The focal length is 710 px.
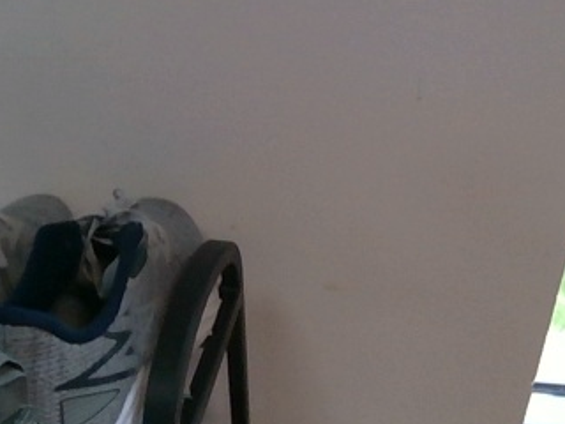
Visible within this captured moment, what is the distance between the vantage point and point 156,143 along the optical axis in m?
0.492

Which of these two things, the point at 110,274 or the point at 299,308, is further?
the point at 299,308

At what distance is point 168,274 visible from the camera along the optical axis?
15.24 inches

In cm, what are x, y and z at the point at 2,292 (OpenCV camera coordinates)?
(-15.6, 4.5, 38.8)

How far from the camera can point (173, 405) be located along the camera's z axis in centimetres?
31.0

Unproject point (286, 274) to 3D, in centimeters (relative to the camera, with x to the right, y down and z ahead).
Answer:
(0.3, 4.8, 52.9)

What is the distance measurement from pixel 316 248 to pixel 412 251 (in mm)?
70

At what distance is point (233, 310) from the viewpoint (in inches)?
18.35

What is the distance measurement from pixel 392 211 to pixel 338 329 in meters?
0.109

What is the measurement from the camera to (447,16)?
0.440 metres

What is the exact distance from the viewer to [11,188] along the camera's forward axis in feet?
1.703

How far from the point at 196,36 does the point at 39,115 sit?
0.127 meters

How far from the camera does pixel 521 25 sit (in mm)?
439

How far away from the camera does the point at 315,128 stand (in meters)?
0.478

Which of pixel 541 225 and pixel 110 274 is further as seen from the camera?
pixel 541 225

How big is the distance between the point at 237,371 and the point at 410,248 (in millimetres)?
158

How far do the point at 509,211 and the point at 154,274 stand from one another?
263mm

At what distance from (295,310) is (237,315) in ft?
0.235

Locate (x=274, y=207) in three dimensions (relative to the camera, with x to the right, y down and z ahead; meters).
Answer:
(-0.006, -0.002, 0.506)

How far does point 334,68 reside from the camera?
0.460 m
